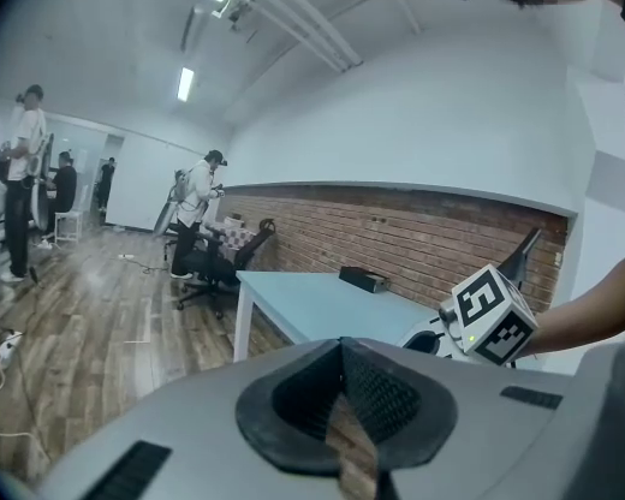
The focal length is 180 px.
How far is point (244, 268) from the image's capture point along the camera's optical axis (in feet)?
6.105

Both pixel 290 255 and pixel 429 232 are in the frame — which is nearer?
pixel 429 232

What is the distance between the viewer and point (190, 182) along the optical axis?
1983 millimetres

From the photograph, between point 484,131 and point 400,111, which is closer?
point 484,131

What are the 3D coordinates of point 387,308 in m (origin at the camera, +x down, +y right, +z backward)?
(0.273, 0.342, -0.768)

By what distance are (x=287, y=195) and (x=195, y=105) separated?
13.703 ft

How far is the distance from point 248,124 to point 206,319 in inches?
154.45

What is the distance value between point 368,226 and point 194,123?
5.145 metres

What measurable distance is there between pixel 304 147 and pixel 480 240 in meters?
1.738

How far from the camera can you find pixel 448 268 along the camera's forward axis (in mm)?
831

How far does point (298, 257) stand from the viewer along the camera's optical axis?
5.896 feet

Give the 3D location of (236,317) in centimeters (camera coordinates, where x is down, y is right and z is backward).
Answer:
(67.8, -77.6, -172.6)

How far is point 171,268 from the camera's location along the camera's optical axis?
2.360m

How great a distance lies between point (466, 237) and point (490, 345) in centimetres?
96.0

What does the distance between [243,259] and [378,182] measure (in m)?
1.432

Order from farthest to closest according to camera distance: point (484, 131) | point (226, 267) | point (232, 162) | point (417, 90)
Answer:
point (232, 162)
point (226, 267)
point (417, 90)
point (484, 131)

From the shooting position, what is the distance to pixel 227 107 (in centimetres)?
338.5

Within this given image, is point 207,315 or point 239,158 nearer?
point 207,315

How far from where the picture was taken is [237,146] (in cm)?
371.8

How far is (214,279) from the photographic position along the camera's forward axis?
1.694 metres

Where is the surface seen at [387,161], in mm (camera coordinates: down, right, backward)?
(-581, 477, -1042)

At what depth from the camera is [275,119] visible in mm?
2411

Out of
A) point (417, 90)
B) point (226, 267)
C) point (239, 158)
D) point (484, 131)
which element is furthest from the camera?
point (239, 158)
